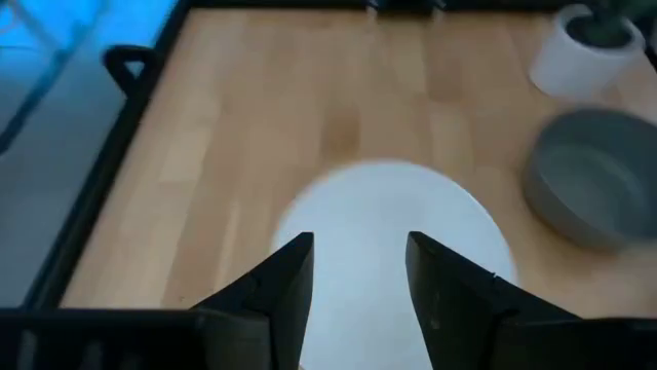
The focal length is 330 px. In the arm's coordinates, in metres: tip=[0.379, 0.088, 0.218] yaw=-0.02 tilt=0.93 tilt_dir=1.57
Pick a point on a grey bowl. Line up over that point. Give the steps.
Grey bowl: at (601, 185)
Going straight down, the gripper lands at: (351, 345)
Offset right in the picture: about 0.286 m
Offset up in the picture: about 0.162 m
Picture right, in the arm's axes = (cos(yaw), sin(yaw)) = (cos(-0.02), sin(-0.02)) = (1.000, -0.020)
Picture up, in the arm's axes = (-sin(yaw), cos(yaw)) = (0.020, 1.000)
Move = offset right * picture right + offset up * picture up = 0.286 * (1.000, -0.020) + 0.162 * (0.020, 1.000) = (0.289, 0.156) m
Target = tip + move = (0.379, 0.088) + (0.289, 0.156) = (0.668, 0.244) m
Distance to move = sqrt(0.289^2 + 0.156^2) = 0.328 m
Lined up before moving (within 0.02 m)? 0.328 >= 0.02, so no
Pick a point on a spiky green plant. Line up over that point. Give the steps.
Spiky green plant: at (613, 15)
Going straight down, the gripper lands at: (351, 345)
Offset right in the picture: about 0.293 m
Offset up in the picture: about 0.311 m
Picture right, in the arm's axes = (cos(yaw), sin(yaw)) = (cos(-0.02), sin(-0.02)) = (1.000, -0.020)
Picture up, in the arm's axes = (-sin(yaw), cos(yaw)) = (0.020, 1.000)
Move = offset right * picture right + offset up * picture up = 0.293 * (1.000, -0.020) + 0.311 * (0.020, 1.000) = (0.299, 0.305) m
Target = tip + move = (0.379, 0.088) + (0.299, 0.305) = (0.678, 0.393) m
Distance to move = sqrt(0.299^2 + 0.305^2) = 0.427 m
Lined up before moving (within 0.02 m)? 0.427 >= 0.02, so no
